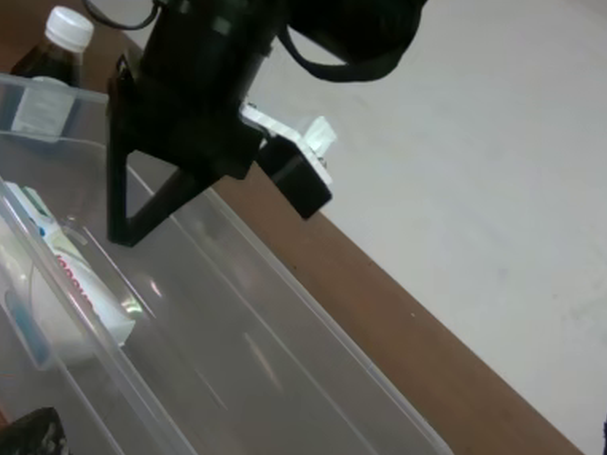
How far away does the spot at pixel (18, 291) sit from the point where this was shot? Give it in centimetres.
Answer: 22.1cm
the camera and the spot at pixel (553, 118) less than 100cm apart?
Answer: yes
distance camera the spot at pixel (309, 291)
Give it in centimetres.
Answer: 51.8cm
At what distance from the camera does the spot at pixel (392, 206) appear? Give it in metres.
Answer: 0.655m
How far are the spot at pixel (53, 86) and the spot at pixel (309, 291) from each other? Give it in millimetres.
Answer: 296mm
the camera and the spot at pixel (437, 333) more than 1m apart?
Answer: no
